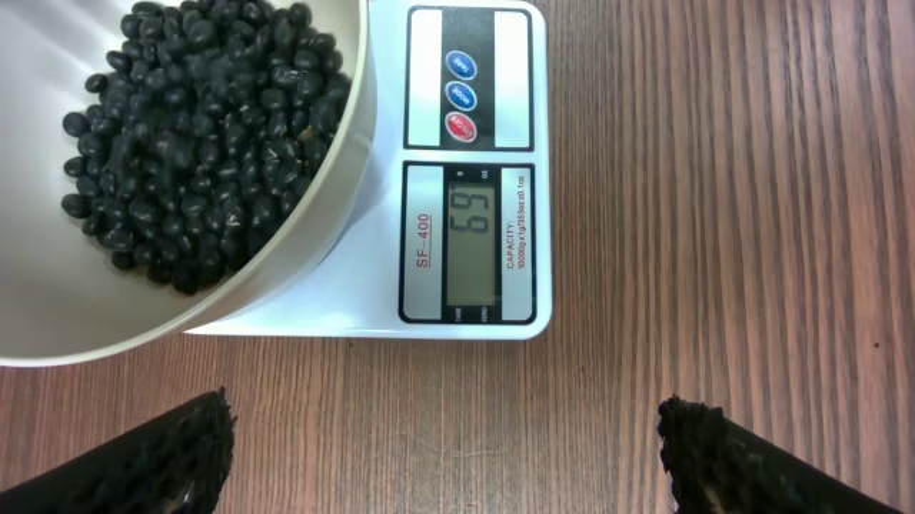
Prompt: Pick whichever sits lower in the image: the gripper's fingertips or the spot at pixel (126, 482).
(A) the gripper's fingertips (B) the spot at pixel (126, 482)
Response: (B)

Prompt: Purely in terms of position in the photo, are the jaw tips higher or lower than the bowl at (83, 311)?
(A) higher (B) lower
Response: (B)

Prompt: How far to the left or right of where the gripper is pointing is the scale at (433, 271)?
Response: 1.0 centimetres to the left.

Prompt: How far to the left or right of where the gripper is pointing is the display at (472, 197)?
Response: 0.6 centimetres to the right.

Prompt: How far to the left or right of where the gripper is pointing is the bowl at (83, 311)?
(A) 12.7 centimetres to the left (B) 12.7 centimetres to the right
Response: (A)

